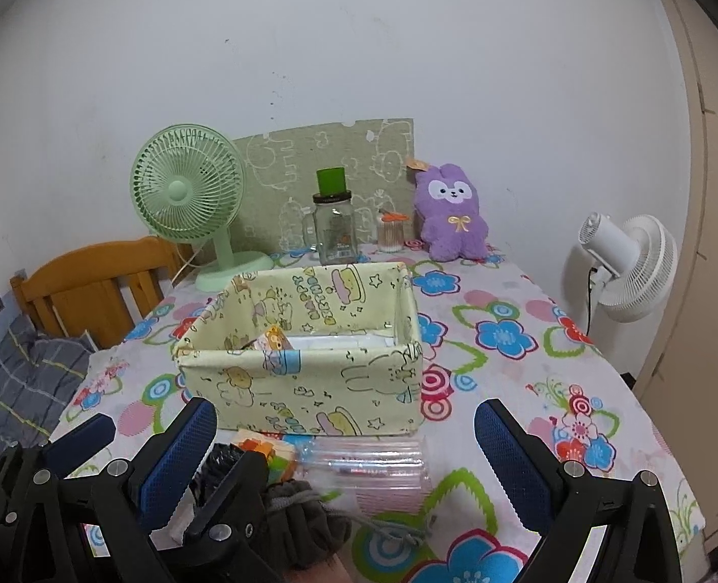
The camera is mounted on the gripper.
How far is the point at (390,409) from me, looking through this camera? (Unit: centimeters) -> I'd estimate 22.6 centimeters.
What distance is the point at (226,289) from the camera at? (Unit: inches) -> Roughly 12.4 inches from the viewpoint.
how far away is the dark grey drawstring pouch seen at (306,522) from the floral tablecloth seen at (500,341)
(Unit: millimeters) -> Estimated: 299 millimeters.
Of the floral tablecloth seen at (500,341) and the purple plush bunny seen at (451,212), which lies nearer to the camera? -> That would be the floral tablecloth.
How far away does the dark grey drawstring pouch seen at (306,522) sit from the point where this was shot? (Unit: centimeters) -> About 14.4 centimeters.
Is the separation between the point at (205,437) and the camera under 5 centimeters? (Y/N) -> N
